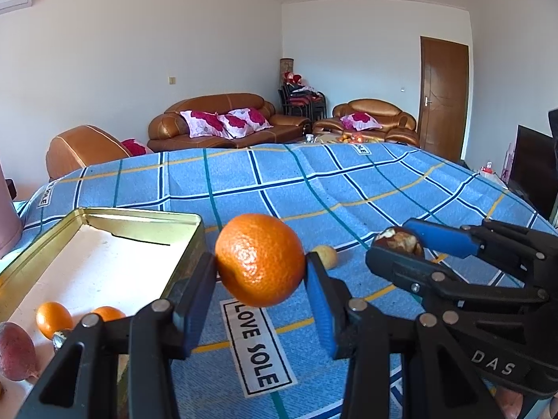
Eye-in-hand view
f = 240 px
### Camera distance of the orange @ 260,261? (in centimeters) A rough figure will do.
It's roughly 10 cm from the lens.

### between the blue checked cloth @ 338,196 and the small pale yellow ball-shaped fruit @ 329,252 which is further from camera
The blue checked cloth, by depth.

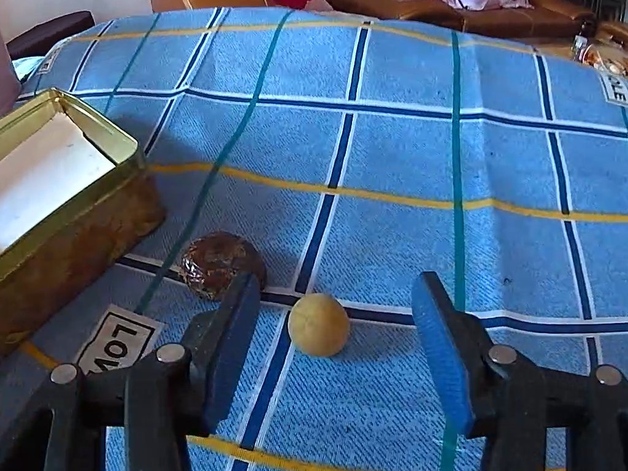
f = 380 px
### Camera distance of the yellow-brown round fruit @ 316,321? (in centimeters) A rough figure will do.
It's roughly 15 cm from the lens.

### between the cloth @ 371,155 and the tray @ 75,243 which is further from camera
The cloth, by depth.

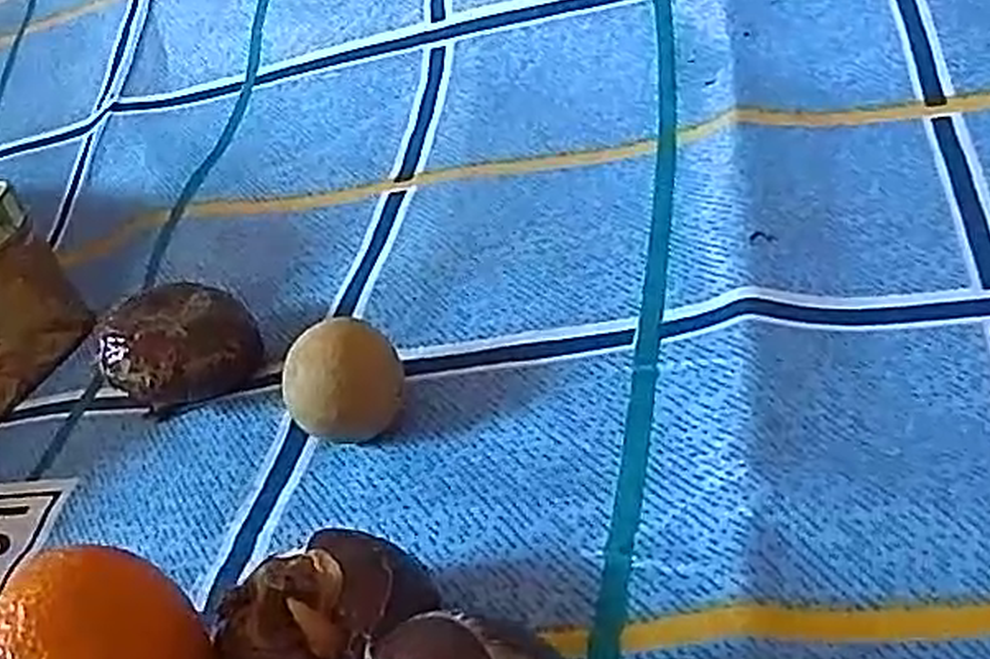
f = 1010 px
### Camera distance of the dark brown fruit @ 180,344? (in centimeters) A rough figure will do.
It's roughly 23 cm from the lens.

